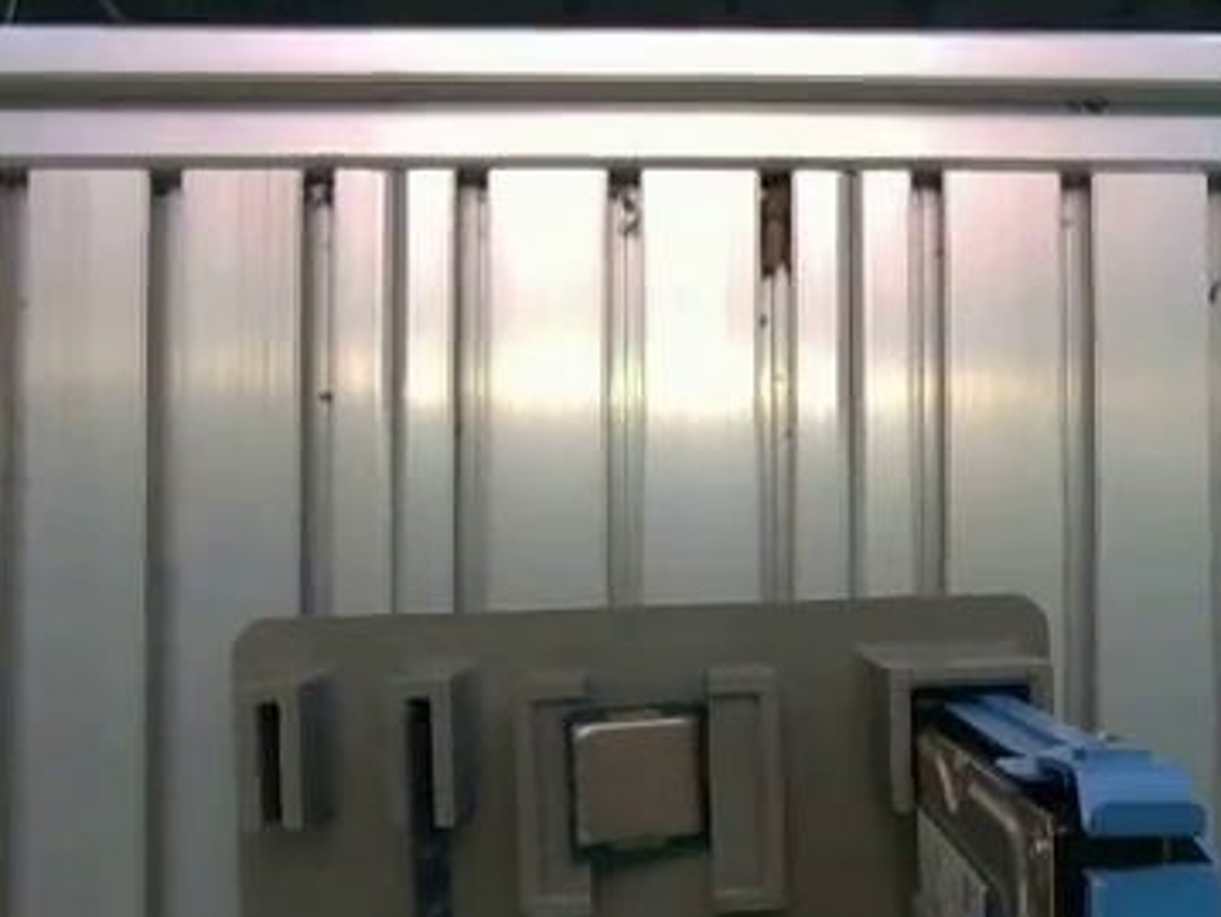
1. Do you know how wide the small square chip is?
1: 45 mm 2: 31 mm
2
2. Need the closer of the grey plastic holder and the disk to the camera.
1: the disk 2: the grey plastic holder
1
